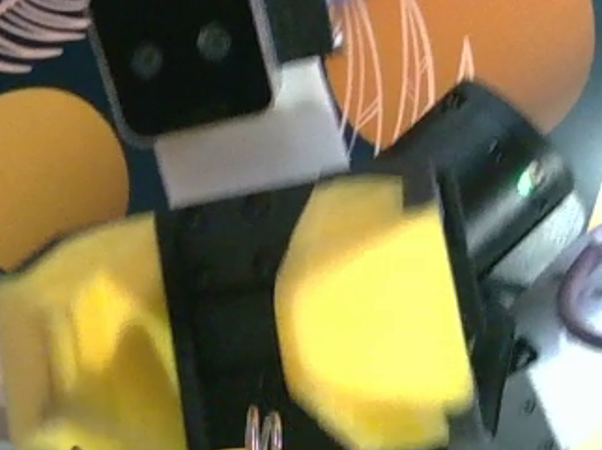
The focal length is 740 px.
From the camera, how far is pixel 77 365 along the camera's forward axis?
0.118 metres

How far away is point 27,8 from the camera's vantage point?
607 millimetres

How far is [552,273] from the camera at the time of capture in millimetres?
297

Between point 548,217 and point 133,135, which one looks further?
point 548,217

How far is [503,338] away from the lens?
27.5cm

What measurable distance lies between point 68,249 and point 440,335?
0.262ft

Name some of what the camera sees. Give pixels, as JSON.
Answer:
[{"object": "keyring", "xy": [264, 430]}]

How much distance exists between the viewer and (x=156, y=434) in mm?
145

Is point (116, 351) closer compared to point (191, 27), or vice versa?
point (116, 351)

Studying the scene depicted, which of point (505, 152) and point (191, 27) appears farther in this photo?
point (505, 152)

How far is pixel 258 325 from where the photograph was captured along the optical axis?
0.601ft

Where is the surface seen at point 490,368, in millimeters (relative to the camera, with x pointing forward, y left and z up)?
(270, -67, -52)

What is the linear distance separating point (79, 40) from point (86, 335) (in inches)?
21.57

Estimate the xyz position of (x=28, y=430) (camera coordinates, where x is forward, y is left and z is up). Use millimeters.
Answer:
(122, 46, -35)

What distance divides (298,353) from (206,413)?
82 mm

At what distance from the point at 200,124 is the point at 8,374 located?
0.085 metres

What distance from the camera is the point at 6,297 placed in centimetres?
13.1

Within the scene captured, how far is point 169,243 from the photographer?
17.7 centimetres
